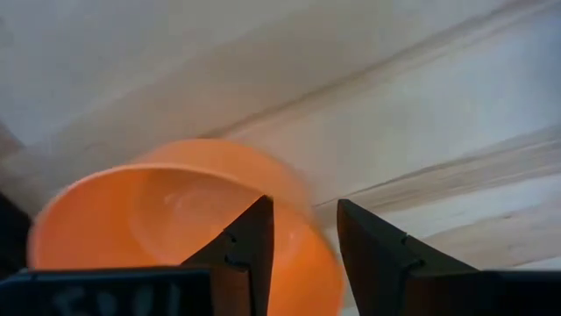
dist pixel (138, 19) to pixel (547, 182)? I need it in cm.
19.1 centimeters
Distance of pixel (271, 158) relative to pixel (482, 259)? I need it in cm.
13.3 centimeters
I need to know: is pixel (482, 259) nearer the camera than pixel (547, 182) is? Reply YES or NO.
NO
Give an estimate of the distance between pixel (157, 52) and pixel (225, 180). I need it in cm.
6.2 centimeters
